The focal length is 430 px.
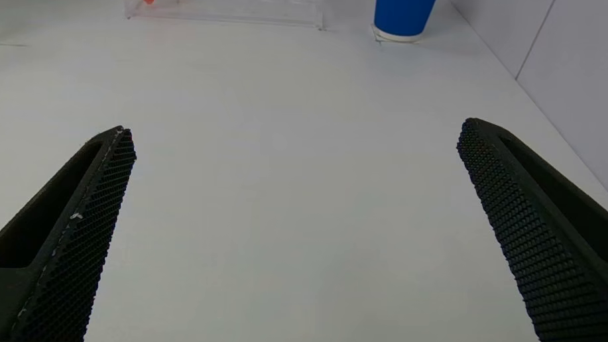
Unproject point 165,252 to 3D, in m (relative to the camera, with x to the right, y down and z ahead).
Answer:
(-0.083, 0.048, 0.252)

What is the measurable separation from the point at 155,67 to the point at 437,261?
12.12 inches

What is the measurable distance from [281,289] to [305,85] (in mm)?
226

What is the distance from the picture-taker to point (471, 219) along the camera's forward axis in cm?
30.4

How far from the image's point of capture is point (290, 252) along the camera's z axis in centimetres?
26.3

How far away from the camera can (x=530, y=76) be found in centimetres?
44.3

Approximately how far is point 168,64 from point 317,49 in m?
0.162

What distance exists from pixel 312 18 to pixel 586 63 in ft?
0.940

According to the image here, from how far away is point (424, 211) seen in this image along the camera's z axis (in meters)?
0.304

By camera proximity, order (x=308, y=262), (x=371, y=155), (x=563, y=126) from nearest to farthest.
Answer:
(x=308, y=262), (x=371, y=155), (x=563, y=126)

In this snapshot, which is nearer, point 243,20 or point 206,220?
point 206,220

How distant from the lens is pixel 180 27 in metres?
0.483

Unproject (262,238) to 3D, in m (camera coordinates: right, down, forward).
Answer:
(-0.027, 0.042, 0.269)

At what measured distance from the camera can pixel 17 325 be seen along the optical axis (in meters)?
0.064

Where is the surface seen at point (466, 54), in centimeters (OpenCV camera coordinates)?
(18.3, -13.2, 50.3)

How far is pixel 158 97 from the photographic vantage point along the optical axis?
37.3 cm

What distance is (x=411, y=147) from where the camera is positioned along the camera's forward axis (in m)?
0.358

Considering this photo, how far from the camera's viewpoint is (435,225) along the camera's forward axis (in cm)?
29.6

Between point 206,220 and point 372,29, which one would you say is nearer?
point 206,220

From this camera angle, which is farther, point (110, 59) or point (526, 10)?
point (526, 10)

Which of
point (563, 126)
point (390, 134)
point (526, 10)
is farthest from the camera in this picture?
point (526, 10)

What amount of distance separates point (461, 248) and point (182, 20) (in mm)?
398

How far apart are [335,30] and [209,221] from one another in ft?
1.083
